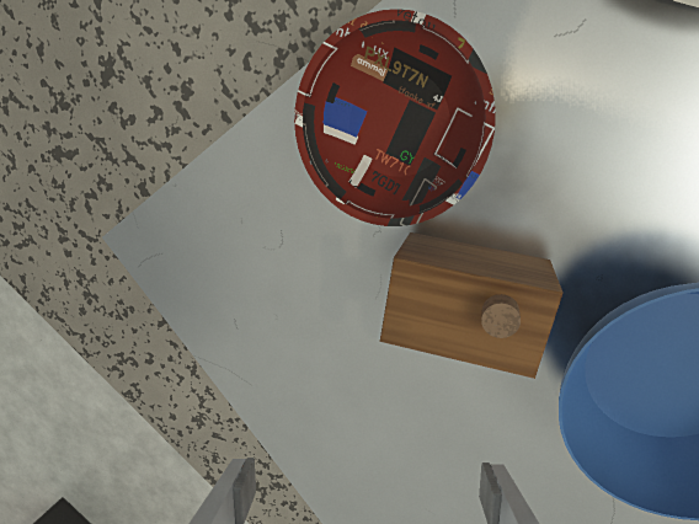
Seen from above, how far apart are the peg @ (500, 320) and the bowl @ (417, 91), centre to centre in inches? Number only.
3.3
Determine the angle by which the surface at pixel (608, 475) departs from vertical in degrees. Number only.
16
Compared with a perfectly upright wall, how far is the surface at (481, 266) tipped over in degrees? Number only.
0
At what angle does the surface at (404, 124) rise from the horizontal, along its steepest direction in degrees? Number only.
0
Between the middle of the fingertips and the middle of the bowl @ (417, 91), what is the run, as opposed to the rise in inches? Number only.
4.0
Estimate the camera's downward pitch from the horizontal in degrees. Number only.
67
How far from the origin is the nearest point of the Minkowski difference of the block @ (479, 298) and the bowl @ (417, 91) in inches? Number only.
0.3
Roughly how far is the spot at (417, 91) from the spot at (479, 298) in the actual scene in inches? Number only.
3.6
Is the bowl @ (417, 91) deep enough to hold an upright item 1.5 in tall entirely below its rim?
no
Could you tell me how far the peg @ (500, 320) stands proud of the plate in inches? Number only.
0.4
